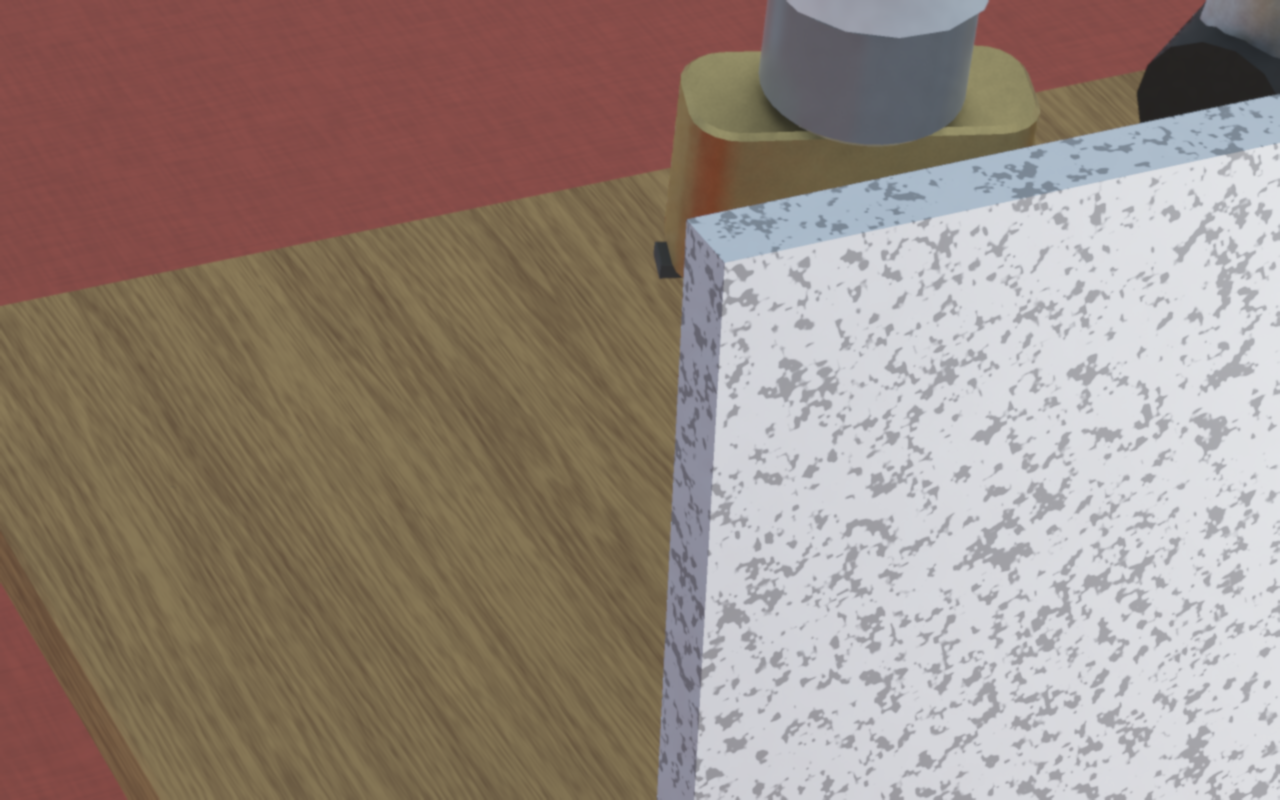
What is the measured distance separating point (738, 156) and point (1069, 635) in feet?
0.949

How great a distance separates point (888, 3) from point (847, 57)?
26 mm

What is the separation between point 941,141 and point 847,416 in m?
0.338

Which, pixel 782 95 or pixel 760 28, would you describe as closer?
pixel 782 95

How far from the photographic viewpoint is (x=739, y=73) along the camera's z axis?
1.420m

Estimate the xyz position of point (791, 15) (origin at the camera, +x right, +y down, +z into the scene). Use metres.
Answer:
(0.045, -0.114, 1.379)

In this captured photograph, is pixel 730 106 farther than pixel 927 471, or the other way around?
pixel 730 106

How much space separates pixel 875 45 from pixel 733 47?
206.5 cm

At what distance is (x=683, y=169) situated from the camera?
141.9 cm

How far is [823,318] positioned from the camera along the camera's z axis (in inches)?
41.93

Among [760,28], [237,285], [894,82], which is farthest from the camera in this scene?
[760,28]

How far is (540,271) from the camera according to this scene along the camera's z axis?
1.913m

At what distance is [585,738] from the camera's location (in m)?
1.654

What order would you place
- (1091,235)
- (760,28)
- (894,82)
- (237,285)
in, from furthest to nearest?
(760,28) > (237,285) > (894,82) > (1091,235)

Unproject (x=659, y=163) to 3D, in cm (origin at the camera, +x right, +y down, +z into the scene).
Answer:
(1.4, -16.7, 328.6)

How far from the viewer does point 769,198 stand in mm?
1413

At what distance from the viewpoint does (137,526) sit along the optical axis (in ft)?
5.747

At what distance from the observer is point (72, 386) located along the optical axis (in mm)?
1829

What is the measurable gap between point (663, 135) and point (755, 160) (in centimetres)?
191.9

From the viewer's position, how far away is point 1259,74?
5.476 ft

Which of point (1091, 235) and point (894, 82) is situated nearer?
point (1091, 235)

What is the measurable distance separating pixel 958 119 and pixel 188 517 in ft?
1.496

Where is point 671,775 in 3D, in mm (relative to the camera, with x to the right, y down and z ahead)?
(8, 92, 1139)
